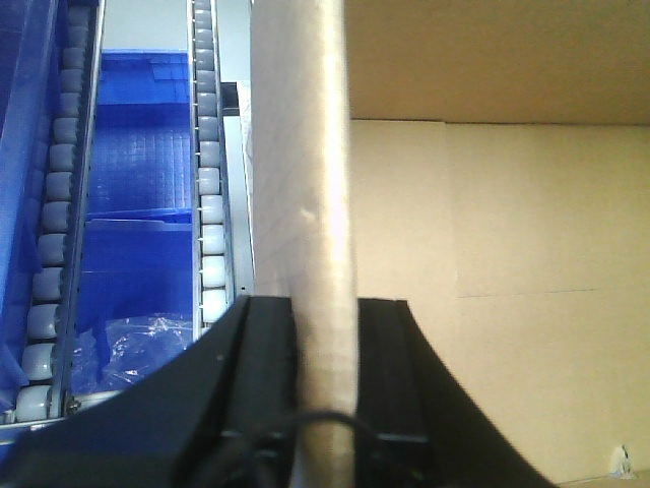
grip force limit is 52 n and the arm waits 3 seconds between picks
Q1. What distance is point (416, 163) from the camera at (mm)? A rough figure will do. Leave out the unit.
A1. 354

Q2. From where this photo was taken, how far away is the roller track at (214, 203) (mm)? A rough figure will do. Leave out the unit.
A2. 540

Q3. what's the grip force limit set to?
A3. 52 n

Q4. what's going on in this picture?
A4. a gripper with dark fingers and a blurry pale bar in front of it is over a flat tan surface, with rows of grey rollers and blue bins to the left.

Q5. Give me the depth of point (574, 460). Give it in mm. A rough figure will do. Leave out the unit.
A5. 340

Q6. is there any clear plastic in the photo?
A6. yes, there's some crumpled clear plastic down in the blue area on the left.

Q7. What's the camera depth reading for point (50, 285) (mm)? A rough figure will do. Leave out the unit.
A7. 469

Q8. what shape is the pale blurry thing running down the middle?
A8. a long, straight bar

